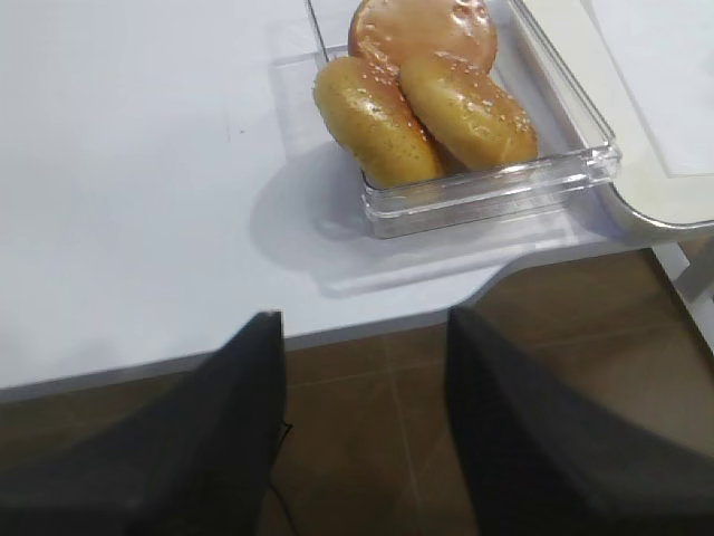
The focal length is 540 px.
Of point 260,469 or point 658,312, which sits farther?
point 658,312

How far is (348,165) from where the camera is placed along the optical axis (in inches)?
13.41

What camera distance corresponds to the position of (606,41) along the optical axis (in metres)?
0.398

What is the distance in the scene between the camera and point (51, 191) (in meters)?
0.335

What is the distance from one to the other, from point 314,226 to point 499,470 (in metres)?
0.242

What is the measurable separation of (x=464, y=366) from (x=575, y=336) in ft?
3.669

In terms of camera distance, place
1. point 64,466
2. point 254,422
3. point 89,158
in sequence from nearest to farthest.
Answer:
point 64,466 < point 254,422 < point 89,158

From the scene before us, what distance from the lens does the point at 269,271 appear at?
0.300m

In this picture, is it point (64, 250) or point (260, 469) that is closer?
point (260, 469)

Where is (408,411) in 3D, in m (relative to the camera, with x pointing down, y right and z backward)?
(0.313, 0.094, -1.020)

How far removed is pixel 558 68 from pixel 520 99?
4.5cm

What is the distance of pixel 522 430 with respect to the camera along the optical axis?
0.234 ft

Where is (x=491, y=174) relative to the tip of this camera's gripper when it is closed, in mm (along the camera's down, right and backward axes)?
(-62, 65, -149)

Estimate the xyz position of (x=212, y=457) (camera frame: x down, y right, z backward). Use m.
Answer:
(0.027, -0.019, -0.070)

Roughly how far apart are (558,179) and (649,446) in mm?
228

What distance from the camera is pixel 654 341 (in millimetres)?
1112

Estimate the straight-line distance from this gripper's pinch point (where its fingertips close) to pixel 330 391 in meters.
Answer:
0.960

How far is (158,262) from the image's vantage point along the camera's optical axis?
12.01 inches

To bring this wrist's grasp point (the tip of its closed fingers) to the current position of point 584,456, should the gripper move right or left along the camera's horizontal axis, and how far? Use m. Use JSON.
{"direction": "right", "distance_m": 0.025}

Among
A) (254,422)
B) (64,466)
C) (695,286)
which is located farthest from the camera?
(695,286)

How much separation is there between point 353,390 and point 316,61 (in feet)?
2.522

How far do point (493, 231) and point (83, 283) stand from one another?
22.8cm

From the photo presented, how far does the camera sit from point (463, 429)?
0.105 meters

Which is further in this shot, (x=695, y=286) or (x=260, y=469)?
(x=695, y=286)

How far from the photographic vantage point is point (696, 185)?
0.324 m

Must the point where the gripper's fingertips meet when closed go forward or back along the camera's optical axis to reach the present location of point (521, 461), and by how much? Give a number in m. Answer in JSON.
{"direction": "back", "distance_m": 0.050}

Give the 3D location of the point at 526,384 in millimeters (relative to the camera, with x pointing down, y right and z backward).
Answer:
(22, 26, -84)
